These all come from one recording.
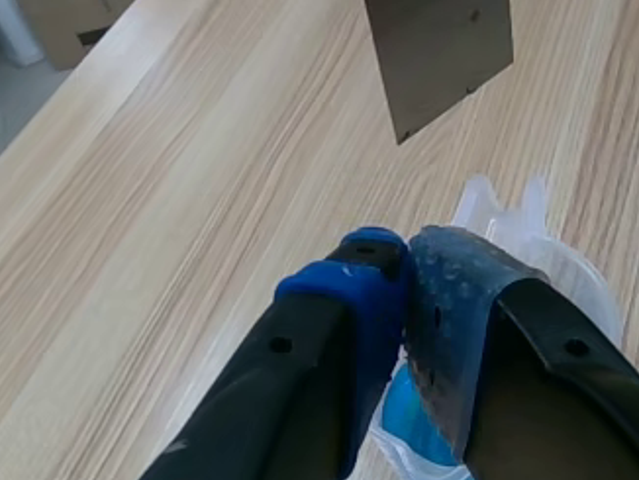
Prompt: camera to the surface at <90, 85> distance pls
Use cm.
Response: 59.9

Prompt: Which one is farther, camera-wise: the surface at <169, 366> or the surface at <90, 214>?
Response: surface at <90, 214>

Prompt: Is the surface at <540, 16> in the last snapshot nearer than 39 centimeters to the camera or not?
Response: no

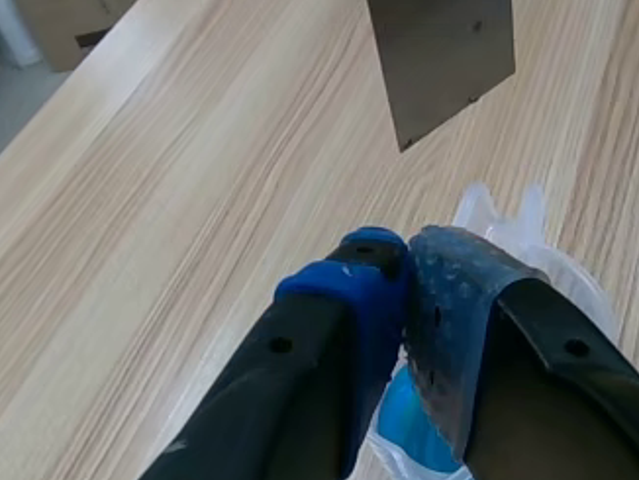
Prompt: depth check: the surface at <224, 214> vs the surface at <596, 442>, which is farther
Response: surface at <224, 214>

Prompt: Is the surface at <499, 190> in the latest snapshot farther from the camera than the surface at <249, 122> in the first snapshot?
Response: no

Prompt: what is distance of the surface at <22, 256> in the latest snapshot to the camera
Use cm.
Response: 47.6

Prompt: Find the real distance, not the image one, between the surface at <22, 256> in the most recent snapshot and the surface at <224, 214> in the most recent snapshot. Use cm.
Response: 13.1

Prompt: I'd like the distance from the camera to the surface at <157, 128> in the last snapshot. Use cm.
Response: 53.7

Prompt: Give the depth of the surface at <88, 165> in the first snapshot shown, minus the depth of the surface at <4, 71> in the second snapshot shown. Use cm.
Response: -183.5

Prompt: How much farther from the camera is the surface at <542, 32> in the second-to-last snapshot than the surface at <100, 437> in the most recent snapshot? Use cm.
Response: 13.0

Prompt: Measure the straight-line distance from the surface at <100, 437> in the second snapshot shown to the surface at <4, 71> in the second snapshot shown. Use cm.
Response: 224.9

